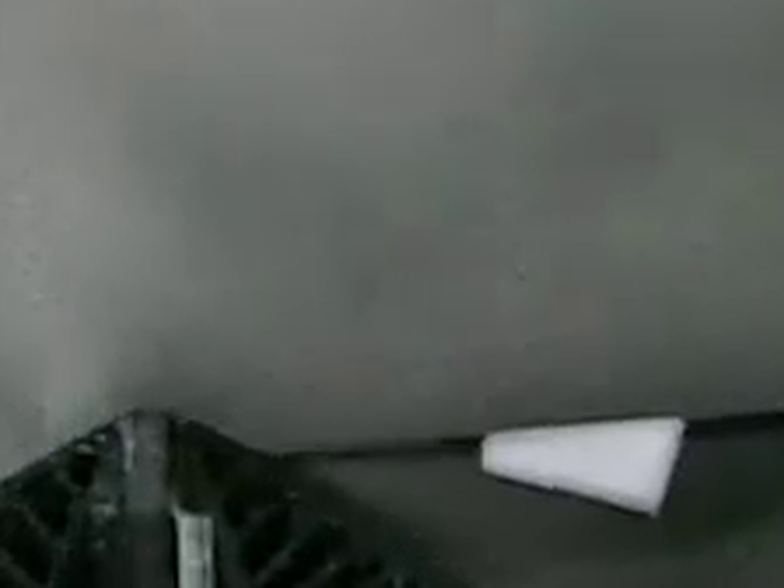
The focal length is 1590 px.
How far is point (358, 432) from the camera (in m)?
0.126
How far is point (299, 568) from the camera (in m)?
0.107
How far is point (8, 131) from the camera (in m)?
0.121
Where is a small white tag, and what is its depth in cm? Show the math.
Location: (617, 467)
Opposite edges: (484, 467), (673, 467)
Apparent span = 673 - 484 = 189 px
Actual span: about 1.5 cm
Distance from the camera = focal length * actual span / apparent span = 1590 * 1.5 / 189 = 12.6 cm
